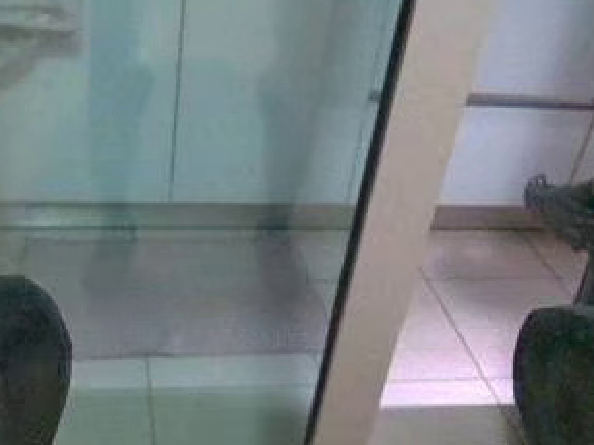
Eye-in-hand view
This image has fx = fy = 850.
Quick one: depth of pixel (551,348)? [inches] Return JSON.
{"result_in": 3.9}
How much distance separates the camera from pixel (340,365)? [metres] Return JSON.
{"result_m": 0.726}
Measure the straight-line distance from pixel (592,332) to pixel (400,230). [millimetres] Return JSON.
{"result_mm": 540}
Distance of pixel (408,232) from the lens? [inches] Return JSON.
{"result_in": 24.8}
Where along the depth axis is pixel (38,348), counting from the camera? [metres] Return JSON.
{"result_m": 0.089}
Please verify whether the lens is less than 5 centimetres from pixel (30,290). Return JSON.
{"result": false}
